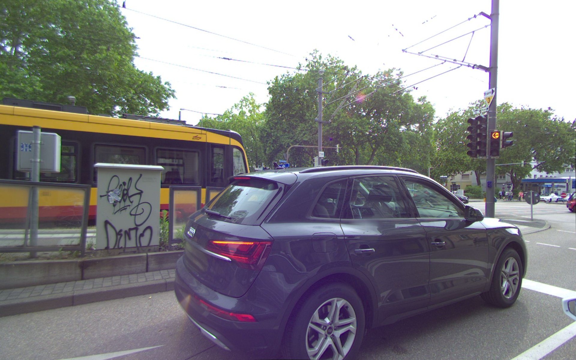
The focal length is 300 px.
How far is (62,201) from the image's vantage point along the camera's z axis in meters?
8.44

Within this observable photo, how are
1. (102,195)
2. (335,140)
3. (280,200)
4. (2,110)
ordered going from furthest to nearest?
1. (335,140)
2. (2,110)
3. (102,195)
4. (280,200)

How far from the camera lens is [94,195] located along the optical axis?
13.2 ft

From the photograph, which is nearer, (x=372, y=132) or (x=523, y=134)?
(x=372, y=132)

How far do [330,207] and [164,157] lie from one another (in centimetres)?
870

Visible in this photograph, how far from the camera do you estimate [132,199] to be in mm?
4247

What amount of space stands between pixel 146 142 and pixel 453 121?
75.8 meters

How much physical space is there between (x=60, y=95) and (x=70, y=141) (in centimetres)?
1919

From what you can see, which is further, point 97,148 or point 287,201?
point 97,148

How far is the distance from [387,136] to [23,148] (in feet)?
121

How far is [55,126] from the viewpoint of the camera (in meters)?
8.41

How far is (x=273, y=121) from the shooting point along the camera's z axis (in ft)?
162

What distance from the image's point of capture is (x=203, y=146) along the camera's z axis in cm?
1050

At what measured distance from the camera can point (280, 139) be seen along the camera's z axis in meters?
44.5

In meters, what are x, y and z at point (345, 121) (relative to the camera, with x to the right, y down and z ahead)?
(6.67, -6.99, 35.42)

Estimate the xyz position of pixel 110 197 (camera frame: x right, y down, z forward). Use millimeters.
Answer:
(-2502, 203, 4115)

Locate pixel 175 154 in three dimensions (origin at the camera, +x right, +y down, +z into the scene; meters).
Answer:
(-4.78, -1.12, 12.25)

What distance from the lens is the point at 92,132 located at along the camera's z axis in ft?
28.9

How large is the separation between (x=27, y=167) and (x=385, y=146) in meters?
42.9

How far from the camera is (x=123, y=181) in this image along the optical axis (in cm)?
422

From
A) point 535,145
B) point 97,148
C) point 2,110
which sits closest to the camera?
point 2,110

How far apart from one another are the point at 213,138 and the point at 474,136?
29.9ft

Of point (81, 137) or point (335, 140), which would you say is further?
point (335, 140)
